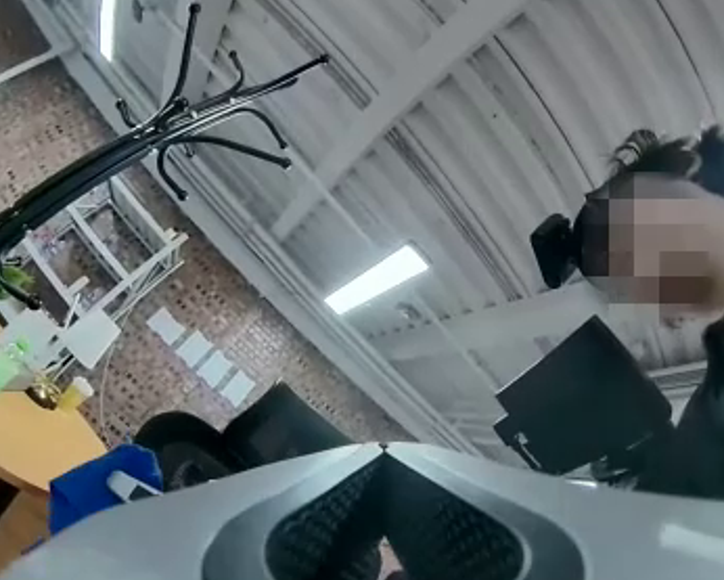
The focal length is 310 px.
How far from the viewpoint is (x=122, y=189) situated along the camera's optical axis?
2167mm

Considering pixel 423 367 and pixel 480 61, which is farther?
pixel 423 367

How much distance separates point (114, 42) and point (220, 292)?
10.236 ft

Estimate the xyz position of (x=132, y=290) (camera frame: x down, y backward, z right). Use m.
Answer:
(0.007, -2.337, -1.921)

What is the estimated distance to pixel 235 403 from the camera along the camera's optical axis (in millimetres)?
2757

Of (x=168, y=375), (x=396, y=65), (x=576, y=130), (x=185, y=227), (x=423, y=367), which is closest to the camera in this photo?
(x=576, y=130)

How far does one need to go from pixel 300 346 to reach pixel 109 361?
180.3cm

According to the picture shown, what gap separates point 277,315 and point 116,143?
2.890 metres

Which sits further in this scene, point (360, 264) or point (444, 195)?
point (360, 264)

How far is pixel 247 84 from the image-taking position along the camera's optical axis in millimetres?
2256

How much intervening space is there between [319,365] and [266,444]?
2.952 metres

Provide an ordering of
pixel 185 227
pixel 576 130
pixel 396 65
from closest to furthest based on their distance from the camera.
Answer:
pixel 576 130, pixel 396 65, pixel 185 227

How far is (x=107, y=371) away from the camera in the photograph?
223.6 centimetres

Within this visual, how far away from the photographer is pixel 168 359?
2.540 meters

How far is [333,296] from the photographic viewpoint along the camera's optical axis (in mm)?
2502

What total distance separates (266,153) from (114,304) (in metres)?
2.646

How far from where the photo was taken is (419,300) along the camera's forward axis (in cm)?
266.2

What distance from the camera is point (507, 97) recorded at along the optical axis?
1.428 meters

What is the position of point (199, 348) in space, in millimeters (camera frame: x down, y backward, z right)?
(541, -2716, -1488)

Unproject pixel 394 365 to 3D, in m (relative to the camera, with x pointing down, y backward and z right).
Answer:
(0.890, -3.654, 0.379)

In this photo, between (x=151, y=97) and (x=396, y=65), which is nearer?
(x=396, y=65)

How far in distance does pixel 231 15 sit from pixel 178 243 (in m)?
1.841

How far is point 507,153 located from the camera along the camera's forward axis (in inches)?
64.05
